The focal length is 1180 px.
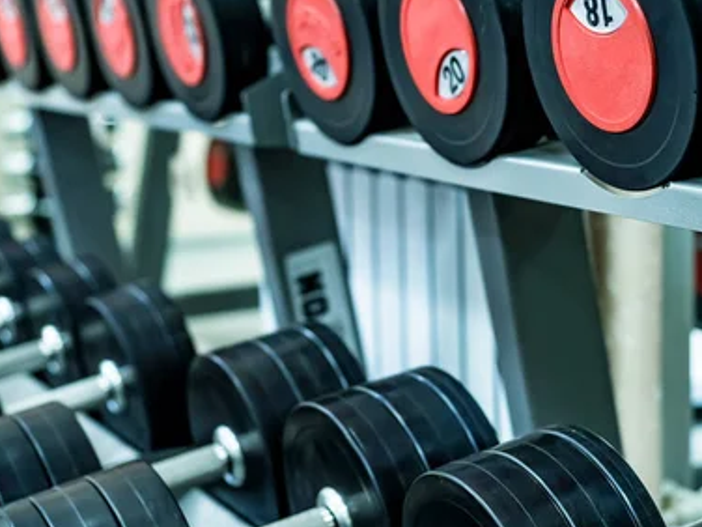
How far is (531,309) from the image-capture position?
1.03m

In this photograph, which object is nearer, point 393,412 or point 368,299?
point 393,412

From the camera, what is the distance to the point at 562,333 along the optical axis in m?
1.05

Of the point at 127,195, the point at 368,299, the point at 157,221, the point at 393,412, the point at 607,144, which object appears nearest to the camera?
the point at 607,144

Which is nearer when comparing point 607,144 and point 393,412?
point 607,144

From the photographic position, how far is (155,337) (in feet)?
4.63

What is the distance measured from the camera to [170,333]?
1.42m

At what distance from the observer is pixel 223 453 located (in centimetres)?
123

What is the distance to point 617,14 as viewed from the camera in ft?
2.42

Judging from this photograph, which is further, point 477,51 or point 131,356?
point 131,356

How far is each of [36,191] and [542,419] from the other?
246 centimetres

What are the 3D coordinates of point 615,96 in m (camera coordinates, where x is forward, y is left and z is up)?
(0.76, -0.17, 0.11)

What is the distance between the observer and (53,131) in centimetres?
199

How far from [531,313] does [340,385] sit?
0.25 metres

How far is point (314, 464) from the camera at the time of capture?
1083 mm

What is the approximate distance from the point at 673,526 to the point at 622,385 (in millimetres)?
288

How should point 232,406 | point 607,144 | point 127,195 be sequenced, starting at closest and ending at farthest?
point 607,144
point 232,406
point 127,195

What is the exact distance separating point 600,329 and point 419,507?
0.28 m

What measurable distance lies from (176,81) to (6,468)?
468mm

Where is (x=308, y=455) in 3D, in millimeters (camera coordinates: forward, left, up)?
(1087, 39, -176)

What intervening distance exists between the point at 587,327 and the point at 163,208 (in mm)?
1958

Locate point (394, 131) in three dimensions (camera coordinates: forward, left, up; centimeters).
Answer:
(106, -4, 12)

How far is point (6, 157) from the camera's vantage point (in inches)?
162
